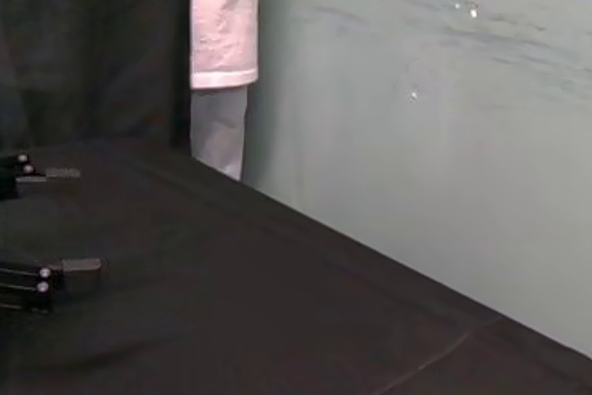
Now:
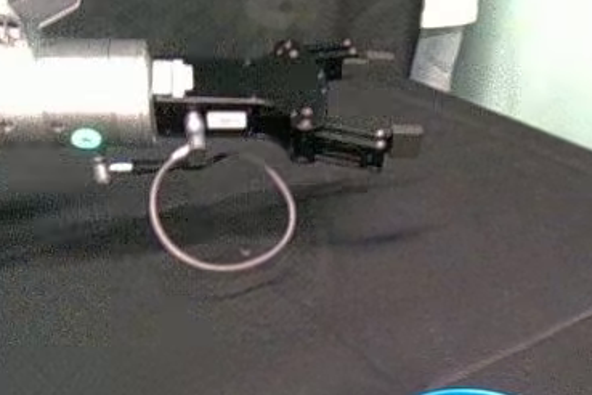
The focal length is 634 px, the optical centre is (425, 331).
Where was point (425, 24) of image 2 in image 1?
[197, 86]
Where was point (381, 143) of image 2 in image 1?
[44, 285]
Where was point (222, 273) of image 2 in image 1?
out of view
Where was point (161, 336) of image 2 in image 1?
out of view
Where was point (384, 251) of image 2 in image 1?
[89, 378]
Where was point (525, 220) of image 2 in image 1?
[259, 327]
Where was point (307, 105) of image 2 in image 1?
out of view
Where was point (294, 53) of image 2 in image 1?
out of view
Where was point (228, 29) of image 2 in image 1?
out of view
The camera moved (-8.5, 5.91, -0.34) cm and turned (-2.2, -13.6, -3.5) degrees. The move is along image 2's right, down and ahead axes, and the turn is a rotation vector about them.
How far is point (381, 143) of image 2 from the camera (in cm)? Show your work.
In image 1: (44, 285)
Lens distortion: small
Without the rotation = (44, 285) rotated by (2.2, 13.6, 3.5) degrees = (229, 250)
Shift in x = 229 - 381 = -152 px
Pixels from centre = 229 - 425 = -196 px
Depth = (focal length * move right - pixels from centre * move ahead) / shift = (634 * (-8.5) - (-196) * (-0.34)) / (-152) = (-5389 - 66.64) / (-152) = -5455.64 / (-152) = 35.9 cm
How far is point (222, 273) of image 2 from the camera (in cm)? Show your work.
In image 1: out of view, so can't triangulate
Depth: about 40.7 cm
